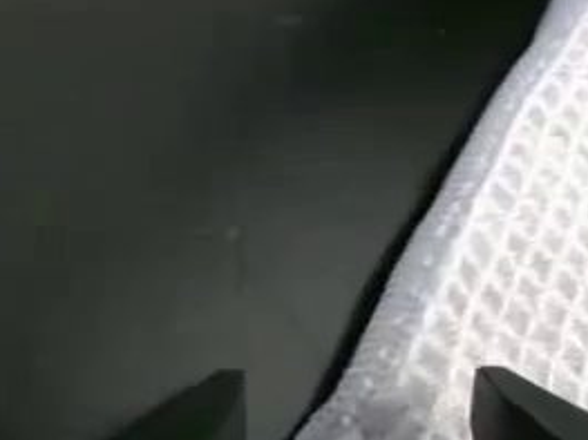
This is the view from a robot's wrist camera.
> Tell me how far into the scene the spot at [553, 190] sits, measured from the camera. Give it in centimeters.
approximately 15.0 centimeters
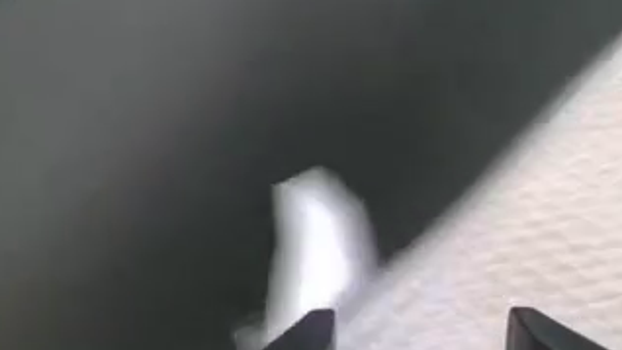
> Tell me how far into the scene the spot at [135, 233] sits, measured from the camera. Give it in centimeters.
approximately 20.4 centimeters
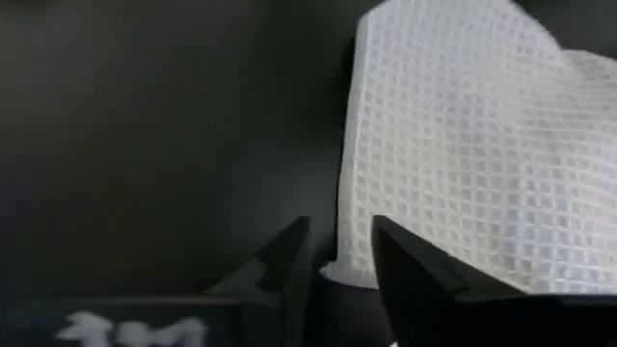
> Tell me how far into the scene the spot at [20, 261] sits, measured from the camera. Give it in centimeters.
approximately 10.4 centimeters
